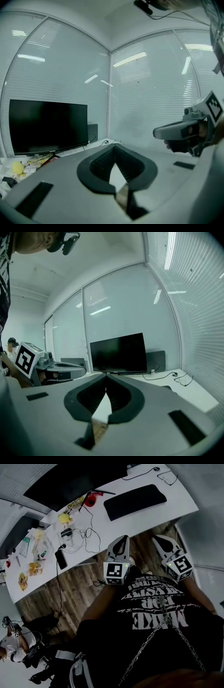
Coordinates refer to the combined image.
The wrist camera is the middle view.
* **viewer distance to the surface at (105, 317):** 87.5cm.
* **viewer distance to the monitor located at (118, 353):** 65.8cm.
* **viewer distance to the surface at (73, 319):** 110.5cm.
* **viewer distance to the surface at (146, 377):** 62.1cm.
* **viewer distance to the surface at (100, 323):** 90.2cm.
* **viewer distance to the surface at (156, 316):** 65.5cm.
